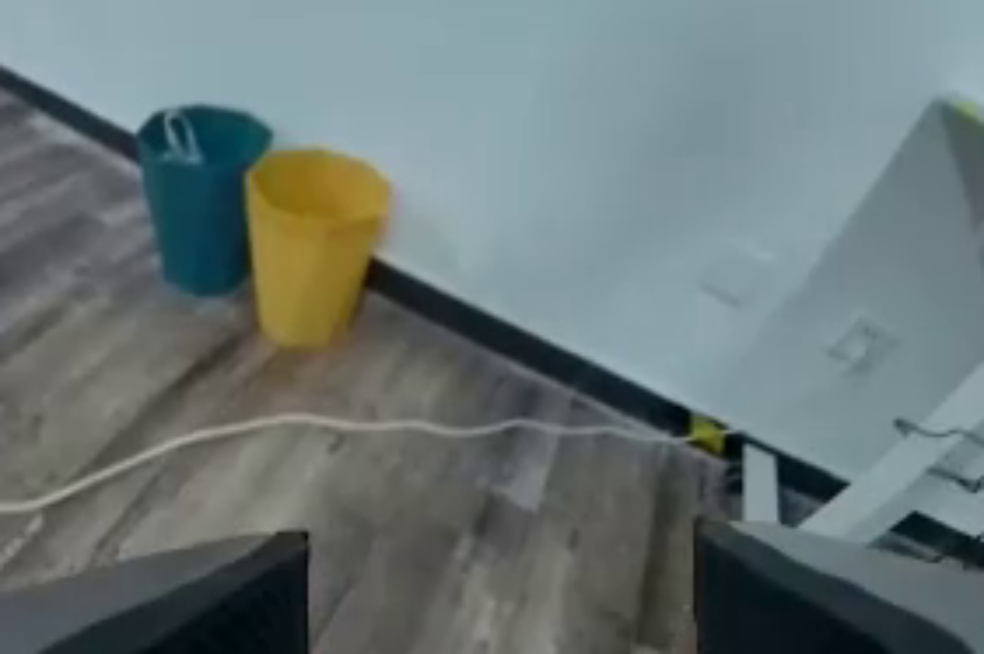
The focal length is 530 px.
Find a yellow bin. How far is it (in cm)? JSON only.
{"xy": [327, 236], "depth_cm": 78.9}
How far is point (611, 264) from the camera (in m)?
0.911
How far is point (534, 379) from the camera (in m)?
1.072
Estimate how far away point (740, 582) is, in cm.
7.1
